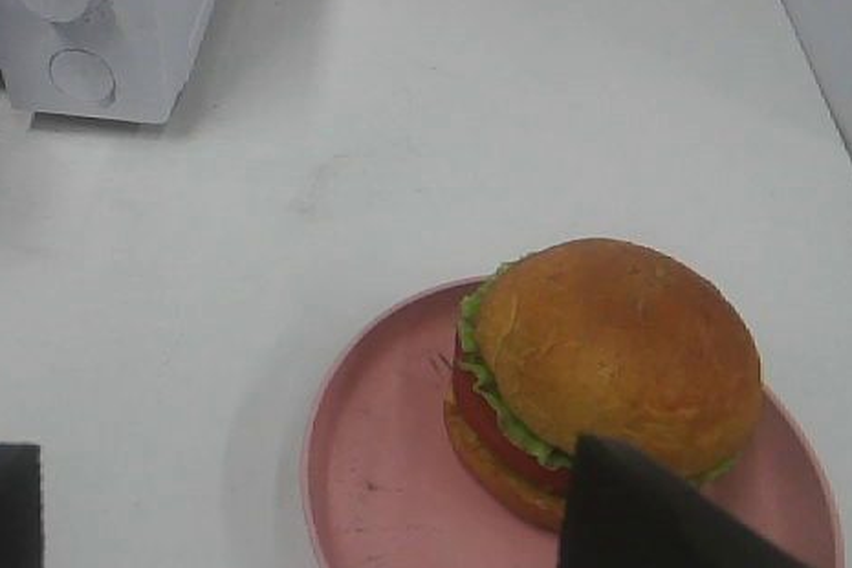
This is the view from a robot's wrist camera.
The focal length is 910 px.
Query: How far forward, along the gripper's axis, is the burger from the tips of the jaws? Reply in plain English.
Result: About 189mm.
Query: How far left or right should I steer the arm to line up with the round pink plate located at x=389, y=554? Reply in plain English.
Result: It's 39mm to the right.
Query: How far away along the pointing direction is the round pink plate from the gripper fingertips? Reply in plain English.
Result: 205mm in the pointing direction.
